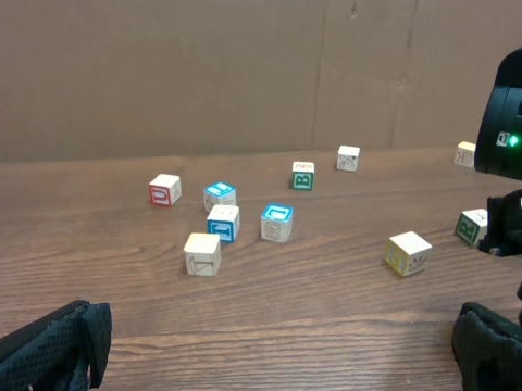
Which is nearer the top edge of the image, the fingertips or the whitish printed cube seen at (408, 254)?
The whitish printed cube seen at (408, 254).

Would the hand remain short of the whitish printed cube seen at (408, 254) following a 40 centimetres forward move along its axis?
No.

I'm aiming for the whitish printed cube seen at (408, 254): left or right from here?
Right.

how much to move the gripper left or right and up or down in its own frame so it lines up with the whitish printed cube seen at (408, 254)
Right 13.6 centimetres / down 12.7 centimetres.

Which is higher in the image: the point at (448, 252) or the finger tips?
The point at (448, 252).

